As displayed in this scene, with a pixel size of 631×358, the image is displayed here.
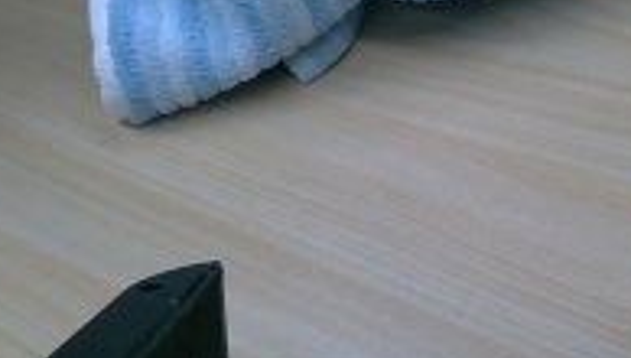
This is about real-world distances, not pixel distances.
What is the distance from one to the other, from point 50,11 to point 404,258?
0.174m

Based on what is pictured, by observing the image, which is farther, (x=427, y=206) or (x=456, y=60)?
(x=456, y=60)

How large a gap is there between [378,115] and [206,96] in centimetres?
5.0

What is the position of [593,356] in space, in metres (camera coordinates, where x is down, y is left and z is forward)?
(0.037, -0.058, 0.138)

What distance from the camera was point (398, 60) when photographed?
0.720ft

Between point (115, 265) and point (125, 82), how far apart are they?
5.2cm

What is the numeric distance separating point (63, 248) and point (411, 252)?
0.290 ft

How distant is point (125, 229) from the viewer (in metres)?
0.190

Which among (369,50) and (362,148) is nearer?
(362,148)

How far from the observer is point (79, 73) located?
0.798 feet

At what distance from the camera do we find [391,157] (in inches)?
7.48

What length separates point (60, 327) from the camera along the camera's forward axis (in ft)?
0.564

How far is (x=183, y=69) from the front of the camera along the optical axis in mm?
206

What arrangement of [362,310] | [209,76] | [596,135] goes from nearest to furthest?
[362,310]
[596,135]
[209,76]

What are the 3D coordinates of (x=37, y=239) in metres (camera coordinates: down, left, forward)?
(0.016, 0.070, 0.193)

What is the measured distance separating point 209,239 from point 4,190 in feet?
0.213

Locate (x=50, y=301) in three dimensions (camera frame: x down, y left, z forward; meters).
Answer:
(0.029, 0.062, 0.178)

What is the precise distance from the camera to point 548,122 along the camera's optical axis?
0.620 feet

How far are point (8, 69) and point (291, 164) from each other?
0.111 m

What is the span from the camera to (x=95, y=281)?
0.179m

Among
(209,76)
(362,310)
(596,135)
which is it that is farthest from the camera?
(209,76)

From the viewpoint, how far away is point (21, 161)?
0.217 m

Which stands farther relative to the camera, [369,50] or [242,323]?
[369,50]
